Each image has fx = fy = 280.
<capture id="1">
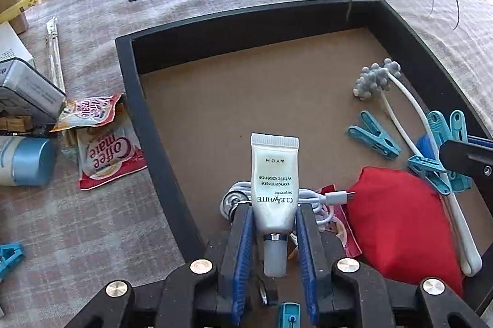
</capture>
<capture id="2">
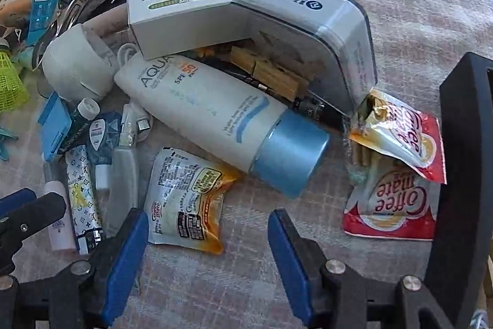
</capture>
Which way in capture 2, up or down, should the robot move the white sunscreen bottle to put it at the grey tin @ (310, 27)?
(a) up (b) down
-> a
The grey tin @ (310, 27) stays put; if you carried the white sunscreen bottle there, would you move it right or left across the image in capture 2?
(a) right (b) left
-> a
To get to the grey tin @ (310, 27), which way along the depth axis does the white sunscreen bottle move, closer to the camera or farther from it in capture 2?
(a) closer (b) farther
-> a
